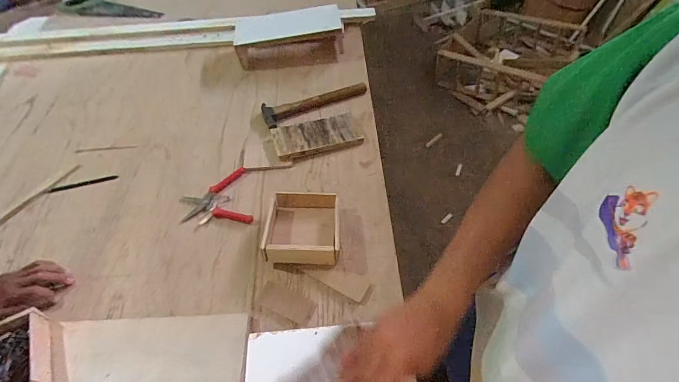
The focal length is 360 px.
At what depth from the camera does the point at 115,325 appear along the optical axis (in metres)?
0.658

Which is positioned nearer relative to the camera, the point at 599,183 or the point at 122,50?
the point at 599,183

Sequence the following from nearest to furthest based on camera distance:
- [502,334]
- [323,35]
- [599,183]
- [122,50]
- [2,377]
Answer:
1. [599,183]
2. [502,334]
3. [2,377]
4. [323,35]
5. [122,50]

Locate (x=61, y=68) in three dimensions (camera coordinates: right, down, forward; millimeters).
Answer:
(-930, -409, 1194)

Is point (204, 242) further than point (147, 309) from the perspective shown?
Yes

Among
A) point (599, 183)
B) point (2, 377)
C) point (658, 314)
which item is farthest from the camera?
point (2, 377)

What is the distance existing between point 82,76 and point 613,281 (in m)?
1.451

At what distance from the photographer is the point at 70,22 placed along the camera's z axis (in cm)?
135.4

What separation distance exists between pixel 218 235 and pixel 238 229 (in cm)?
4.4

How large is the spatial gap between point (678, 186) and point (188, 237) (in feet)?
2.589

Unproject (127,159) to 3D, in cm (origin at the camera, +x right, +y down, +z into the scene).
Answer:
(-55.8, -8.4, 93.8)

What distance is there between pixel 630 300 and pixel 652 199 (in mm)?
59

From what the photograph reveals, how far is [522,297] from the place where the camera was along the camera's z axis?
0.341 m

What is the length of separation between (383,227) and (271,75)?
63.8cm

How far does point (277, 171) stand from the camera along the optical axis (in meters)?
0.868

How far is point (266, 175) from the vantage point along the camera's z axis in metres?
0.861

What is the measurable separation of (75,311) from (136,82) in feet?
2.578

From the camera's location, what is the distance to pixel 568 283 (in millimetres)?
264

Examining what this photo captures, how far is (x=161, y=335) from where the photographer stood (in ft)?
2.091

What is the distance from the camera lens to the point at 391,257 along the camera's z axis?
0.729m

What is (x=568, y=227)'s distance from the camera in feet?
0.952

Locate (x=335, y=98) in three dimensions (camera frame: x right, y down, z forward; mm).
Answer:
(-11, -261, 1009)
